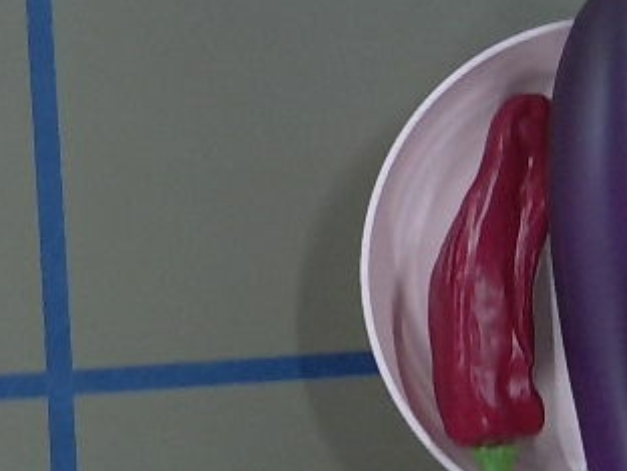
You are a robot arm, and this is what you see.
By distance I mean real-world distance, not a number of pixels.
1. Measure the spot at pixel (463,425) to the spot at pixel (129,230), straight line. Round it.
~6 inches
2. Measure the spot at pixel (43,91) to the spot at pixel (453,236), straight line. Round it.
~7 inches
3. Measure the spot at pixel (591,133) to the spot at pixel (135,264), straight line. Round it.
~7 inches
4. Range to the spot at pixel (453,236)? Round it.
~14 inches
5. What depth does the camera see the spot at pixel (135,264) at? Round it.
~14 inches
